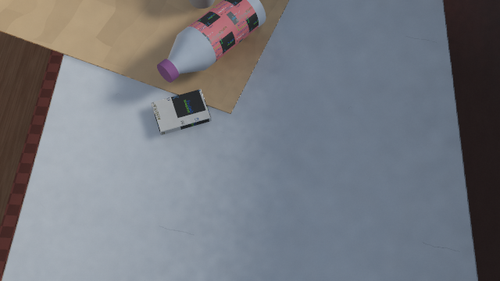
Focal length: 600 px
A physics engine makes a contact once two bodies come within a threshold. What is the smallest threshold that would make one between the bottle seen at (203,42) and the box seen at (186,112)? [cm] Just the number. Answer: 1.9
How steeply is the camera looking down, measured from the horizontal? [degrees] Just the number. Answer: 60
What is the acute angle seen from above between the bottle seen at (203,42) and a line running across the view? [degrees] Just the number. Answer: 46
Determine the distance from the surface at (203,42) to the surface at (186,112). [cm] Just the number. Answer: 9.7
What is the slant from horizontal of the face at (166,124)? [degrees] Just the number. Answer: 0
